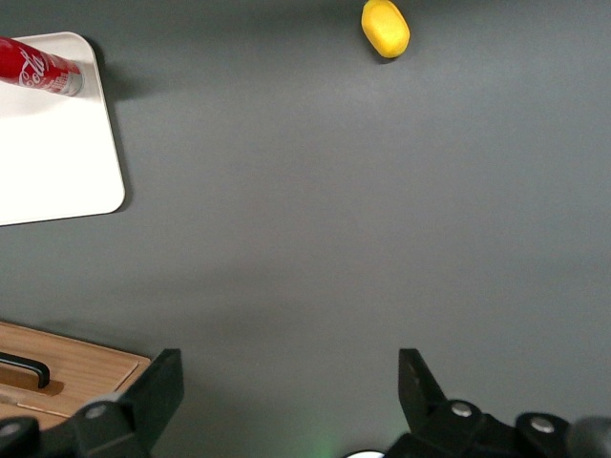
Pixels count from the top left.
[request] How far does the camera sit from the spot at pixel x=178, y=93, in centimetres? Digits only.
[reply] 55.7
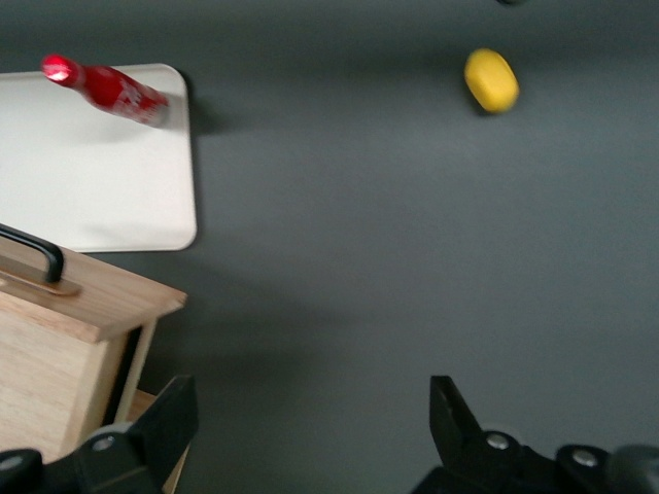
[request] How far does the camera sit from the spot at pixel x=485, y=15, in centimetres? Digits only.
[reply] 54.0
